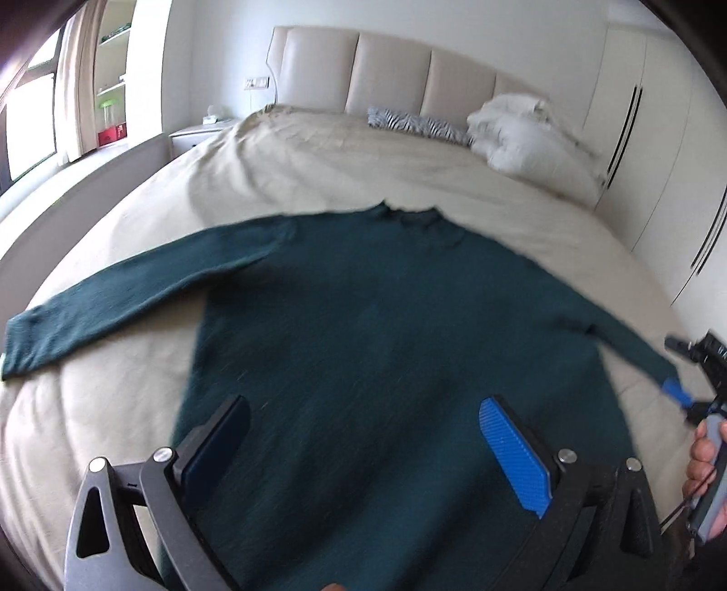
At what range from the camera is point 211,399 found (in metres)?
0.168

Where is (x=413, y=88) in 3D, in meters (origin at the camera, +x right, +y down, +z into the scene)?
(0.306, -1.387, 1.276)

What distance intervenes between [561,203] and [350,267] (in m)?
1.122

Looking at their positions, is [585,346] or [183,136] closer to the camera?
[585,346]

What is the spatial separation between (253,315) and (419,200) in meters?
0.432

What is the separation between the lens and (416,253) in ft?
1.100

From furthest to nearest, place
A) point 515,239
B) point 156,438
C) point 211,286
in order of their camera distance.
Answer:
1. point 515,239
2. point 211,286
3. point 156,438

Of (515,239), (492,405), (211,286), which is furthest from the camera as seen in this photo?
(515,239)

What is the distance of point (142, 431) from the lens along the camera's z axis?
0.457 feet

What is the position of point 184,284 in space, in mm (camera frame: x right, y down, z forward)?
(-172, -29, 227)

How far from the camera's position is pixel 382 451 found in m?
0.169

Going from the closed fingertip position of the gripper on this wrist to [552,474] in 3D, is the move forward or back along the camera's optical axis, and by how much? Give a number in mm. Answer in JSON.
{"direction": "back", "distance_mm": 76}

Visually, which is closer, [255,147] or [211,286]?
[211,286]

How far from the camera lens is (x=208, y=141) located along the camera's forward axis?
27.08 inches

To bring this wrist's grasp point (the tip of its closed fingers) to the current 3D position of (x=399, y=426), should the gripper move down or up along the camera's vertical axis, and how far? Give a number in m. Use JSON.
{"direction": "down", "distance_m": 0.044}

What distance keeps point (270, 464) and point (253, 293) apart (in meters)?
0.153

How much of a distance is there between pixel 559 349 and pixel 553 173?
1082 mm

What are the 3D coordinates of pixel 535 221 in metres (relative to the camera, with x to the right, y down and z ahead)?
(0.461, -0.251, 0.618)

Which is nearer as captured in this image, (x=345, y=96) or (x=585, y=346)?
(x=585, y=346)

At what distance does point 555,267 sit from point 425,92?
1525 mm

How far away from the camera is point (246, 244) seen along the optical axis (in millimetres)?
300

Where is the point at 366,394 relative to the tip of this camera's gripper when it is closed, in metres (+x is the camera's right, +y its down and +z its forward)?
(0.003, 0.024, 0.069)

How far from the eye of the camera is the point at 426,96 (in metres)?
1.308

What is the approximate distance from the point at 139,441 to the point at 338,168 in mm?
625

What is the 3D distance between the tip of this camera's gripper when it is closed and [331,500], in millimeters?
80

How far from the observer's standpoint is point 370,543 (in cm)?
12.2

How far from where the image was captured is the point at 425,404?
0.198 metres
